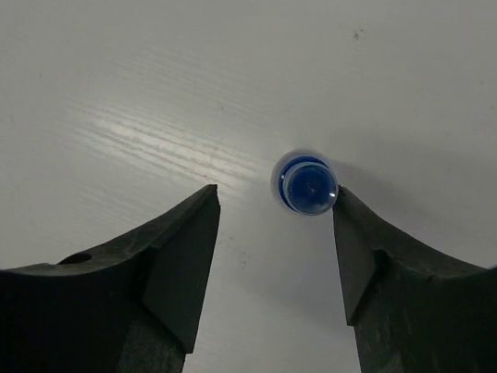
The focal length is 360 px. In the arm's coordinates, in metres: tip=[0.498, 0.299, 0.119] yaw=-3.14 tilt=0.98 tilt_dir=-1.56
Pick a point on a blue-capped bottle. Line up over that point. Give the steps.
Blue-capped bottle: pixel (304, 182)
Spot straight below the gripper: (274, 194)
Offset right in the image ≈ 0.012 m
Offset up in the image ≈ 0.005 m
Image right, in the arm's axes = (cos(yaw), sin(yaw)) = (cos(-3.14), sin(-3.14)) = (-1.000, -0.002)
Image up, in the arm's axes = (-sin(yaw), cos(yaw)) = (0.002, -1.000)
Move = offset right * image right + offset up * image up = 0.012 * (-1.000, -0.002) + 0.005 * (0.002, -1.000) = (-0.012, -0.005) m
Target = tip + move = (0.498, 0.299) + (-0.012, -0.005) = (0.486, 0.294) m
Length of the move = sqrt((-0.012)^2 + (-0.005)^2) = 0.013 m
Already lined up (within 0.02 m)? 0.013 < 0.02, so yes
